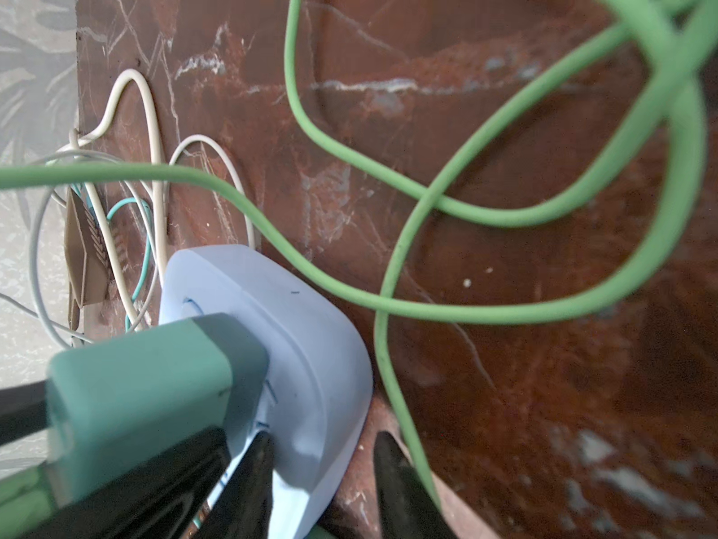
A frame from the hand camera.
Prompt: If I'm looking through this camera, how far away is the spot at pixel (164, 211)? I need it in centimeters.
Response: Its depth is about 18.6 centimeters.

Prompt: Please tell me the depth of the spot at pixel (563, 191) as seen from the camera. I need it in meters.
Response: 0.073 meters or so.

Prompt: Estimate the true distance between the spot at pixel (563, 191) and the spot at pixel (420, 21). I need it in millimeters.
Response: Around 57 millimeters, point to point.

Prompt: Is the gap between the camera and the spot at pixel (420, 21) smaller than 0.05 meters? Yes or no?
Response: no

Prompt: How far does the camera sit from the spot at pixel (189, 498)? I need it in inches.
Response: Close to 2.6 inches.

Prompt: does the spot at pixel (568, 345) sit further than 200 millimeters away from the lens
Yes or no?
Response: no

